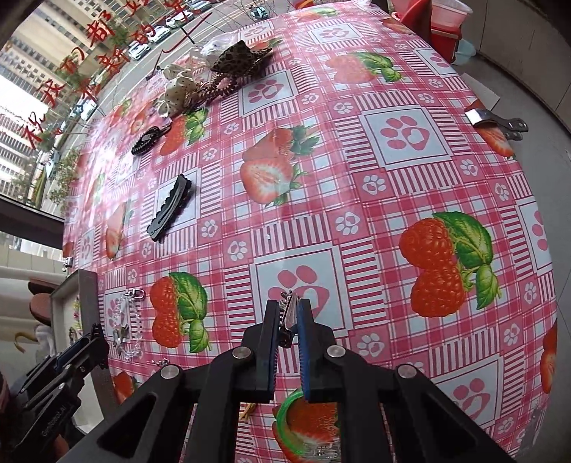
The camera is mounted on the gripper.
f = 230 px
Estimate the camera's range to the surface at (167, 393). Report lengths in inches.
2 in

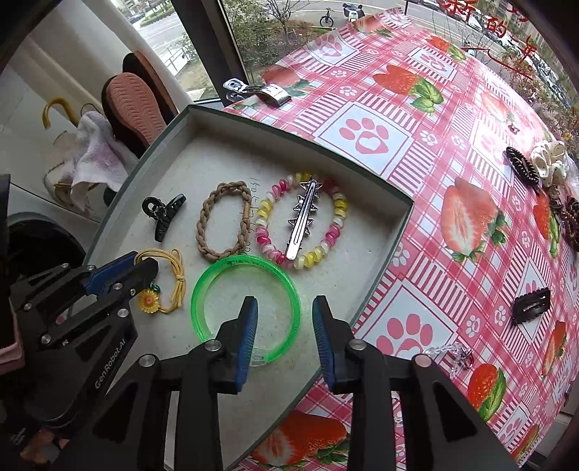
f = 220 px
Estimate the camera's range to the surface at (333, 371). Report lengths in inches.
3 in

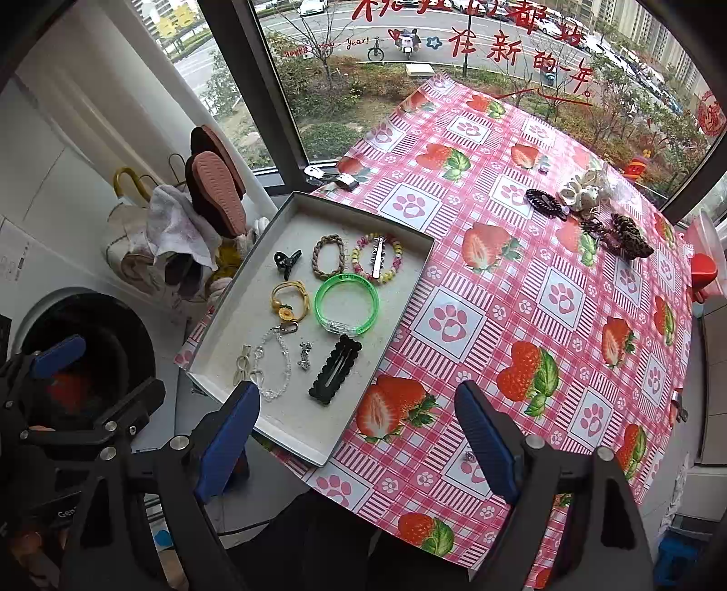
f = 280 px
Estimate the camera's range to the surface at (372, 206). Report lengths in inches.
15 in

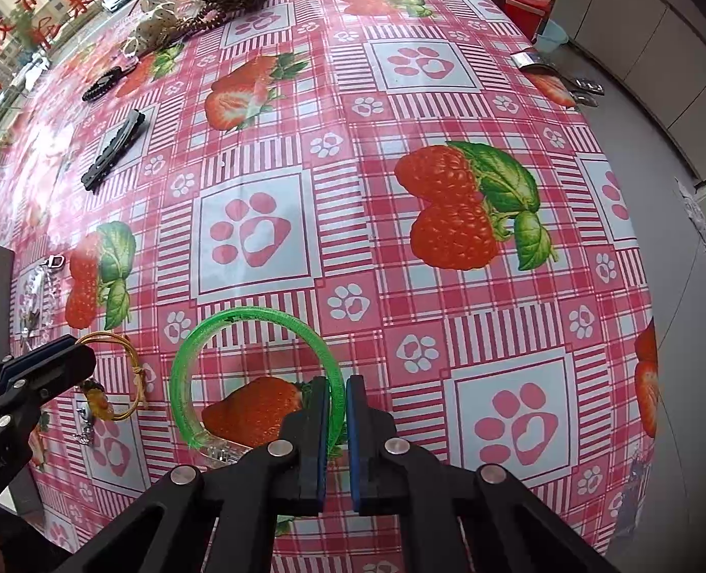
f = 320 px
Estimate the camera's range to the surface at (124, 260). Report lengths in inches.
7 in

